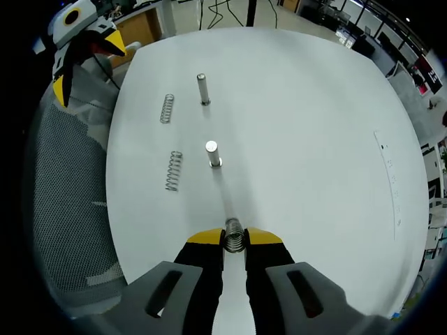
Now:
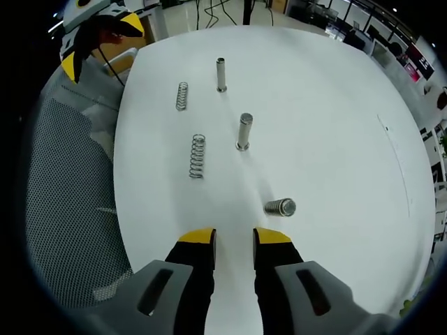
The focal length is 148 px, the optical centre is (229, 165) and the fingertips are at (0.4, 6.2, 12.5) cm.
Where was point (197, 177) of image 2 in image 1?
[172, 190]
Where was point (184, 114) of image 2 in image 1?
[167, 128]
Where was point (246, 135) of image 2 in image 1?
[216, 158]
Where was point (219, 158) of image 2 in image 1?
[193, 174]
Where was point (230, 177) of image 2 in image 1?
[202, 192]
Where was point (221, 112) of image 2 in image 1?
[202, 126]
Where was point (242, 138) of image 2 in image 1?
[212, 159]
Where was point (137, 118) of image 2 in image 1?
[126, 129]
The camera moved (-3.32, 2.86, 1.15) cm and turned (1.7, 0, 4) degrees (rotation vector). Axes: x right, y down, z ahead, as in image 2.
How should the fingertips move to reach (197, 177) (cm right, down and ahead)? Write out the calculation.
In image 1: (172, 190)
Lens distortion: too large to triangulate
Depth by eye ≈ 16.6 cm
Right of the camera = (x − centre x) × depth / focal length = (197 − 229) × 16.6 / 148 = -3.6 cm
Down from the camera = (y − centre y) × depth / focal length = (177 − 165) × 16.6 / 148 = 1.3 cm
From the fingertips = (right, down, depth) − fingertips = (-3.6, 1.3, 16.6) − (0.4, 6.2, 12.5) = (-4.0, -4.9, 4.1) cm
Between the fingers? no
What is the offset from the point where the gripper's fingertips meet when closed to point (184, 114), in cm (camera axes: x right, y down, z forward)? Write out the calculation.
In image 1: (167, 128)
Lens distortion: small
Without the rotation = (167, 128) rotated by (-1.7, 0, -4) degrees = (165, 137)
Disparity in y = 137 − 114 = 23 px
Pixels from centre = 137 − 165 = -28 px
Depth = (focal length × move down − pixels from centre × move ahead) / disparity = (148 × 2.86 − (-28) × 1.15) / 23 = (423.28 − (-32.2)) / 23 = 455.48 / 23 = 19.8 cm
Right of the camera ≈ -6.6 cm
Down from the camera ≈ -7.4 cm
From the fingertips = (right, down, depth) − fingertips = (-6.6, -7.4, 19.8) − (0.4, 6.2, 12.5) = (-7.0, -13.6, 7.3) cm
Between the fingers? no
